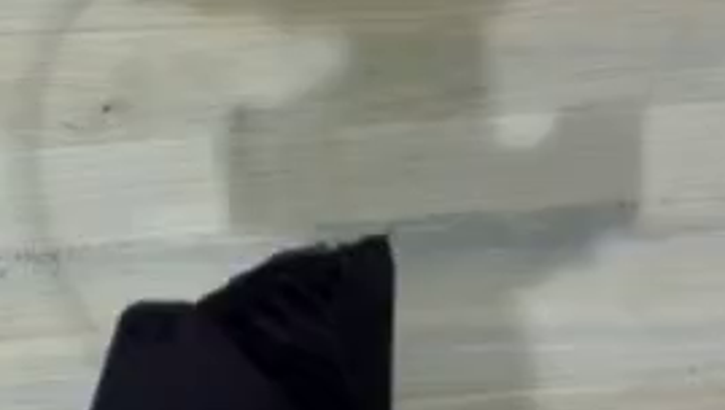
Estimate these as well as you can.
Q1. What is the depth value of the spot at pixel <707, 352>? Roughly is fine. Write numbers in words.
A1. Fifty centimetres

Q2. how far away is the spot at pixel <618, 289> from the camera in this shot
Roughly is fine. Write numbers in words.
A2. Forty-nine centimetres

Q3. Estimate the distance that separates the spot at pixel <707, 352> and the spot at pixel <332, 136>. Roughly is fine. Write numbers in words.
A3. Twenty-two centimetres

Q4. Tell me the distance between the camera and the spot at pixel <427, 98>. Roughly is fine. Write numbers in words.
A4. Forty-seven centimetres

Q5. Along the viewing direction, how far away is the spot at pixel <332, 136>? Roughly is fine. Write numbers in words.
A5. Forty-seven centimetres

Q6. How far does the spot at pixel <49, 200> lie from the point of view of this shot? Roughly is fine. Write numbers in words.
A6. Forty-seven centimetres

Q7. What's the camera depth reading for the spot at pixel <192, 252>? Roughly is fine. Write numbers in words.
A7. Forty-seven centimetres

